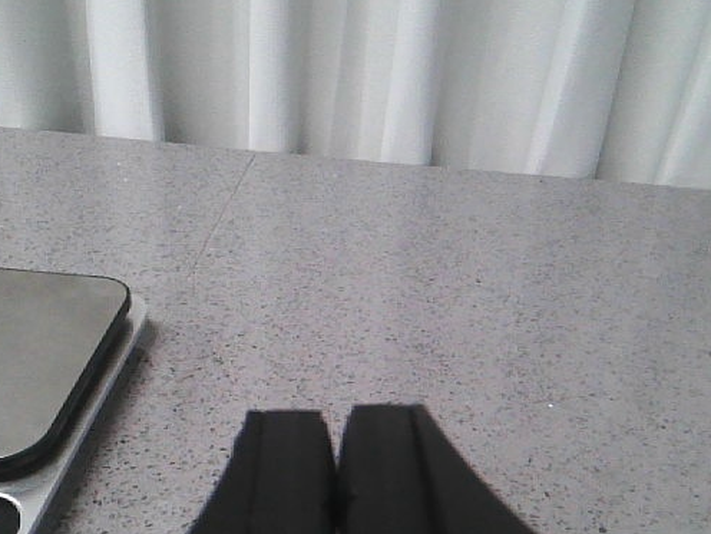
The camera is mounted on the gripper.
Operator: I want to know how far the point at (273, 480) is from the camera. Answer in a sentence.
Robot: In this image, the depth of the point at (273, 480) is roughly 0.090 meters.
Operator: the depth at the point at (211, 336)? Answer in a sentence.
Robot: The point at (211, 336) sits 0.421 meters from the camera.
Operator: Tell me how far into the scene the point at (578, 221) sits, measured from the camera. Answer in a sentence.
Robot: The photo places the point at (578, 221) at a depth of 0.601 meters.
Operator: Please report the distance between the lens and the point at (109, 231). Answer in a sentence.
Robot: The range from the camera to the point at (109, 231) is 0.523 meters.
